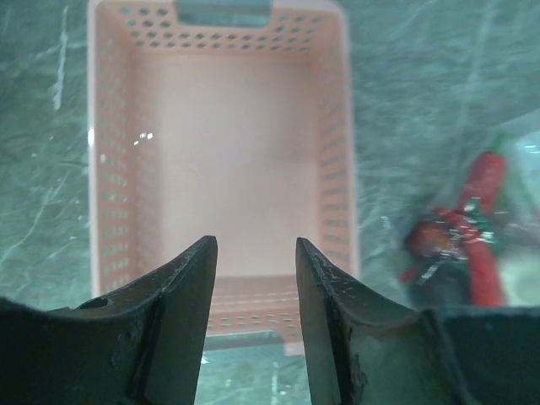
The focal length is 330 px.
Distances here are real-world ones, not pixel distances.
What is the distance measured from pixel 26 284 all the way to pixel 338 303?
1.141ft

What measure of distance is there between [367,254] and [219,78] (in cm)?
24.8

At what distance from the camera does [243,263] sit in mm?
344

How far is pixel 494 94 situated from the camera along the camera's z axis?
0.397 meters

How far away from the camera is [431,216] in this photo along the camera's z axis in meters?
0.372

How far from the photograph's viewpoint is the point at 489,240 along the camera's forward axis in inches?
12.85

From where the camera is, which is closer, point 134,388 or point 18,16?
point 134,388

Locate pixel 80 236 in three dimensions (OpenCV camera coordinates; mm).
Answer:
(-185, 31, 322)

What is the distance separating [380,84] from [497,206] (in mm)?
179

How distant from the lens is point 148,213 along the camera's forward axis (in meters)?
0.332

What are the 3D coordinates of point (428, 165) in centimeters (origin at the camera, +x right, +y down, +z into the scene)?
(18.4, -4.5, 38.0)

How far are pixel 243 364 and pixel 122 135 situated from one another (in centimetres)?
25.8

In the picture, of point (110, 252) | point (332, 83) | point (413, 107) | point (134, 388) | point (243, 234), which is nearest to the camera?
point (134, 388)

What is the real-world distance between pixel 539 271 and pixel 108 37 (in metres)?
0.458

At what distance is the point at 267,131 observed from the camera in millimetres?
353

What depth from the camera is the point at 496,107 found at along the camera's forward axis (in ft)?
1.303

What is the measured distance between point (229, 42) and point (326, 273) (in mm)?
295

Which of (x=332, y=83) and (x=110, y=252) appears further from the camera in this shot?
(x=332, y=83)

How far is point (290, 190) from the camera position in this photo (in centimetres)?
35.5

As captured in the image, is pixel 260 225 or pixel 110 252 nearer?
pixel 110 252

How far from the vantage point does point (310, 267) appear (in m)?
0.111

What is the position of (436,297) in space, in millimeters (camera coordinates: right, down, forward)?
(178, 98, 347)

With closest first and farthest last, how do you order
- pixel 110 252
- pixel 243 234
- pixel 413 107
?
1. pixel 110 252
2. pixel 243 234
3. pixel 413 107
